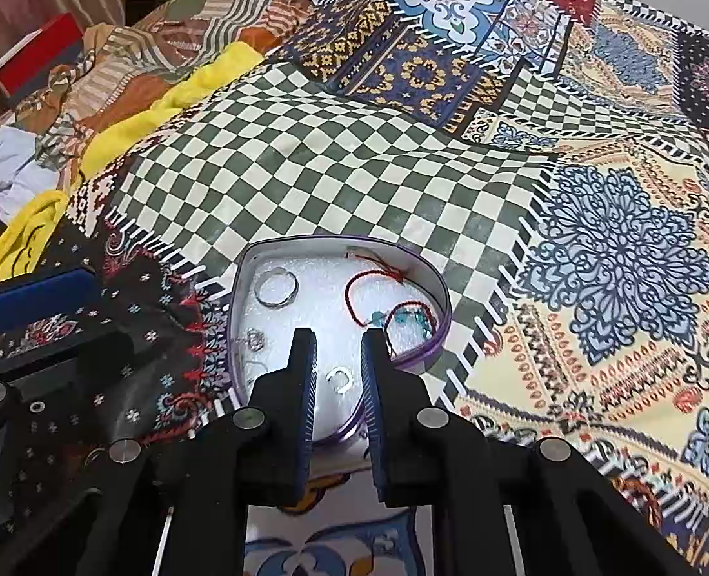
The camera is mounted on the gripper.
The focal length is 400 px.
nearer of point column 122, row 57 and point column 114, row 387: point column 114, row 387
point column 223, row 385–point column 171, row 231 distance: 10.3 cm
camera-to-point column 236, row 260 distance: 21.8 cm
